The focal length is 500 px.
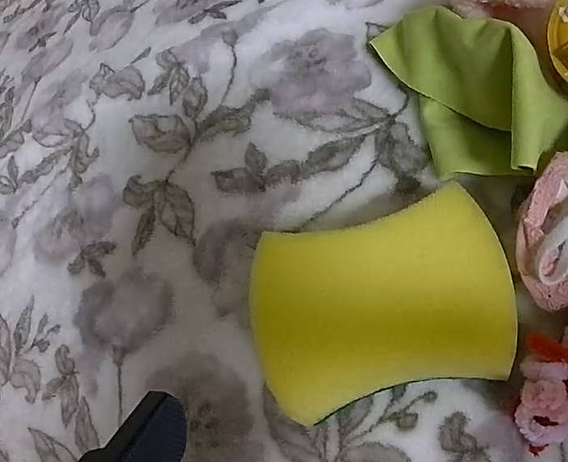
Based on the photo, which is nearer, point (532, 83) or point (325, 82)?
point (532, 83)

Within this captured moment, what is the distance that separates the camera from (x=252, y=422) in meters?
0.204

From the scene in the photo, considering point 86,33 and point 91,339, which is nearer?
point 91,339

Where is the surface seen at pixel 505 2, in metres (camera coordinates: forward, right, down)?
(0.177, 0.088, -0.098)

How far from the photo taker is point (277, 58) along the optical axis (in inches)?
11.11

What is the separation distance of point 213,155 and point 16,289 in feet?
0.526

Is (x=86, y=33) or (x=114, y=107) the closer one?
(x=114, y=107)

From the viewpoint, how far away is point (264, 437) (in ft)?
0.654

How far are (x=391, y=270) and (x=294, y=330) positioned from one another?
0.042m

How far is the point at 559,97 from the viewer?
0.171m

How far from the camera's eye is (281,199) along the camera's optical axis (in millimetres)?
242

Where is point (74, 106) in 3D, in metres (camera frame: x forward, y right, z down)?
(0.330, -0.155, -0.089)

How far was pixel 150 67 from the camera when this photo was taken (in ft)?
1.004

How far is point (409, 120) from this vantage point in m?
0.234

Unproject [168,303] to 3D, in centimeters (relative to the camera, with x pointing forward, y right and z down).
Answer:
(24.2, -5.9, 3.5)

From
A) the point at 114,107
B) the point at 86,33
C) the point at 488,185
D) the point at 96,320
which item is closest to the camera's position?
the point at 488,185

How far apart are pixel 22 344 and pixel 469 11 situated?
0.998 feet

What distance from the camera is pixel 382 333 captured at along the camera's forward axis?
16.9 centimetres

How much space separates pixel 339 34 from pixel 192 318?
17.8cm

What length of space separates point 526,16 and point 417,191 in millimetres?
92

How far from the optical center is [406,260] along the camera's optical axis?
173 mm

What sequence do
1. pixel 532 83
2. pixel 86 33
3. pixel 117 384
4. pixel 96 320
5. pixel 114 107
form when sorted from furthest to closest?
pixel 86 33 → pixel 114 107 → pixel 96 320 → pixel 117 384 → pixel 532 83

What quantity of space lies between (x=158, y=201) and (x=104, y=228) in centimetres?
3.9
